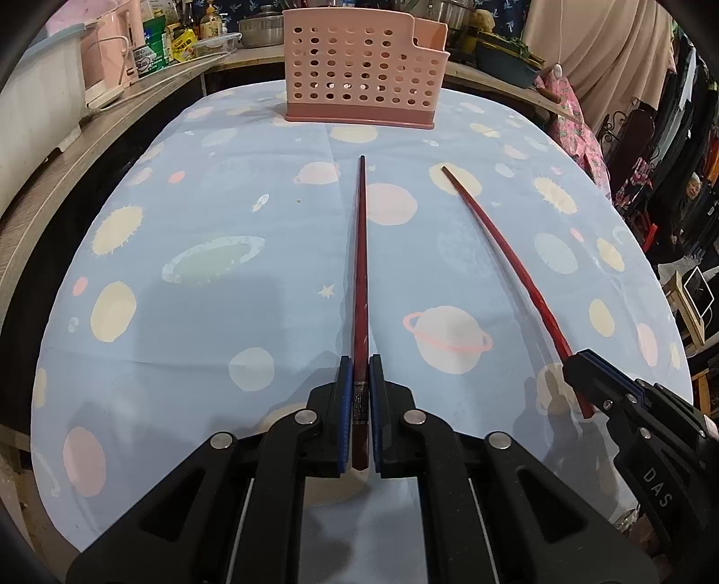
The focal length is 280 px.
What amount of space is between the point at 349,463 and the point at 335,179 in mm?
200

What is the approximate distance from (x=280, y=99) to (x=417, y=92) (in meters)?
0.204

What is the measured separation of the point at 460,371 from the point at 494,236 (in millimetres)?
111

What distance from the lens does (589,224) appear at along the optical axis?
22.8 centimetres

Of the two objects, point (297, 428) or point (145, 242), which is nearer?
point (297, 428)

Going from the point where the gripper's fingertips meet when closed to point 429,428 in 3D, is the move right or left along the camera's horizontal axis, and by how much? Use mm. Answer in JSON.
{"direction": "right", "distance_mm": 20}

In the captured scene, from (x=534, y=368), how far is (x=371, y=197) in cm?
16.5

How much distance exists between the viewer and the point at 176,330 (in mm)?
133

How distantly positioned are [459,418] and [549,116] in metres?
1.070

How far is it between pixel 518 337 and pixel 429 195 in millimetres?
130

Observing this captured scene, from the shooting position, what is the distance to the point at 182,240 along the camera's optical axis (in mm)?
168

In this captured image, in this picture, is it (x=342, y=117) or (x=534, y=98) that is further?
(x=534, y=98)

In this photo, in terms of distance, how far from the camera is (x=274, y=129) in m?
0.262

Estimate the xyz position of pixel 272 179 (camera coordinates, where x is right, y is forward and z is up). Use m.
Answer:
(-0.073, 0.208, 0.093)

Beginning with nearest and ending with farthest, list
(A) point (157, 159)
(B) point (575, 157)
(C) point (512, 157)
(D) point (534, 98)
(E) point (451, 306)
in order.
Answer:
(E) point (451, 306)
(A) point (157, 159)
(C) point (512, 157)
(D) point (534, 98)
(B) point (575, 157)

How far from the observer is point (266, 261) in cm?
16.4

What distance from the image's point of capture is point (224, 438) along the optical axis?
0.066 meters

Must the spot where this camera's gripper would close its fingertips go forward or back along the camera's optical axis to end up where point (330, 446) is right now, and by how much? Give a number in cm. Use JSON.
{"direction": "back", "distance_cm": 6.0}

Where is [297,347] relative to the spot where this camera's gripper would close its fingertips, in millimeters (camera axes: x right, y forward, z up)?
(-32, 6, 6)

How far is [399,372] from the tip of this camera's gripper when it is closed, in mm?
21

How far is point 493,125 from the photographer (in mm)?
341

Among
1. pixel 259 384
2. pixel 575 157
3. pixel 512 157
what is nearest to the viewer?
pixel 259 384

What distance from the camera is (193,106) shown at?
0.333 meters

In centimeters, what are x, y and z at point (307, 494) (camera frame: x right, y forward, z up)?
(-2.4, 9.8, -9.1)

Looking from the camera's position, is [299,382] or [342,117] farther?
[342,117]

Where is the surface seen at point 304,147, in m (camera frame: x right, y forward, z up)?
(-0.055, 0.239, 0.140)

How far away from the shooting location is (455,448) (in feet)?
0.209
